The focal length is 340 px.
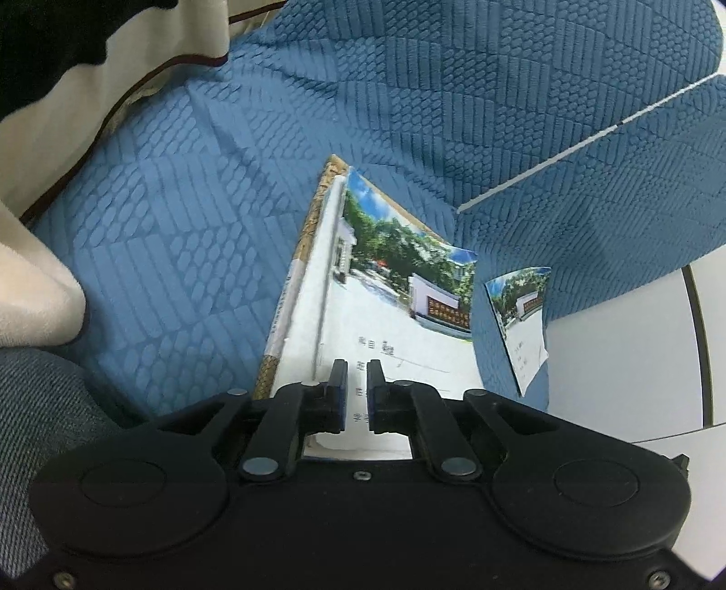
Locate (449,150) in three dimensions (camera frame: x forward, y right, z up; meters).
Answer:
(0.403, 0.113, 0.177)

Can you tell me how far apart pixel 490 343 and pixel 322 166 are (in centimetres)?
32.5

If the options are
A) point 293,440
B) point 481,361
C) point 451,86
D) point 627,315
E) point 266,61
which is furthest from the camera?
point 627,315

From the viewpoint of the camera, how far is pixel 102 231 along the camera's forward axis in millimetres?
167

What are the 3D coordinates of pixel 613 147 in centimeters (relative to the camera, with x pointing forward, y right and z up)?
(29.8, 30.1, 16.9)

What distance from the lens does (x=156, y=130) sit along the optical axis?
8.04 inches

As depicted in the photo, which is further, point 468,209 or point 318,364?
point 468,209

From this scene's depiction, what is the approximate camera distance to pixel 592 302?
0.559 metres

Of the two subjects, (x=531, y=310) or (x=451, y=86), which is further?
(x=531, y=310)

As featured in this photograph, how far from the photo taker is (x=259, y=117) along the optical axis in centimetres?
27.7

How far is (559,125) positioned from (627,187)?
0.130 metres

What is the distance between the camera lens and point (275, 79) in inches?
12.00

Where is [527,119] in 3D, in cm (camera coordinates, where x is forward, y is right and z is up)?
(34.5, 20.4, 20.9)

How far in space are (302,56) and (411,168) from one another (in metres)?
0.198

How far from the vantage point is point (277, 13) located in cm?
28.7

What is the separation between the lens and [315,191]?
0.980ft

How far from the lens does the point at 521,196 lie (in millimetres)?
388

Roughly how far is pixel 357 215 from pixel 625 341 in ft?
2.196

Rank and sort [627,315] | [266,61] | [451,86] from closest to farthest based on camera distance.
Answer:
[266,61]
[451,86]
[627,315]

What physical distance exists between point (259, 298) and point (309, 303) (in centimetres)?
5.0

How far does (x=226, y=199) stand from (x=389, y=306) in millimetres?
145

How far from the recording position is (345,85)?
1.135 ft
